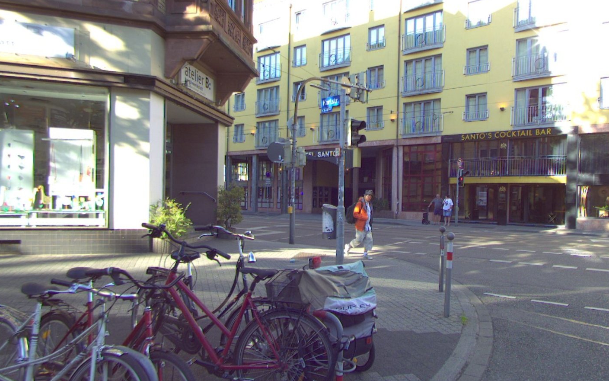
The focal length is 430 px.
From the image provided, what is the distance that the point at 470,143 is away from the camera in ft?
85.5

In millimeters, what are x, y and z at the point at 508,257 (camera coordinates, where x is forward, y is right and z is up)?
(10253, 4997, -1571)

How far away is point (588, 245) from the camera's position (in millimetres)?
13072

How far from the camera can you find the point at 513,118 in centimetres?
2405

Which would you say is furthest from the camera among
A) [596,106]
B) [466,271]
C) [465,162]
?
[465,162]

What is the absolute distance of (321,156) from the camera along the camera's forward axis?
3295 cm

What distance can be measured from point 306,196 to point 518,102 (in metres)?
18.9

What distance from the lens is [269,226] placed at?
20.0m

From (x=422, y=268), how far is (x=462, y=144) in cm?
1949

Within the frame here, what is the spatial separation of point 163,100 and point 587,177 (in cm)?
2155

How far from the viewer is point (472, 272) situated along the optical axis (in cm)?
834

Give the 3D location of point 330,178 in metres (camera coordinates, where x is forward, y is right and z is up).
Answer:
(39.17, 2.36, 1.02)

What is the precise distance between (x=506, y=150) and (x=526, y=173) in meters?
1.61

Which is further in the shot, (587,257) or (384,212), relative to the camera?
(384,212)

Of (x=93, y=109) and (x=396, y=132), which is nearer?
(x=93, y=109)

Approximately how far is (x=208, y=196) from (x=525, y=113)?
19714mm

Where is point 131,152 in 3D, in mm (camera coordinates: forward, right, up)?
(8814, -3465, 726)

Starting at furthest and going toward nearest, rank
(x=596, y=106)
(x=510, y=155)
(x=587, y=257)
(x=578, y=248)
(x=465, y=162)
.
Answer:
(x=465, y=162), (x=510, y=155), (x=596, y=106), (x=578, y=248), (x=587, y=257)

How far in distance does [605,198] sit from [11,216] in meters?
28.1

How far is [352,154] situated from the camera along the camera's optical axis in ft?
102

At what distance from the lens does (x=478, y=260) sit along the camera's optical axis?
986cm

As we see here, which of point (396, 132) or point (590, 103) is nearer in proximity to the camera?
point (590, 103)

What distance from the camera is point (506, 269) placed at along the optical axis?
28.4 feet
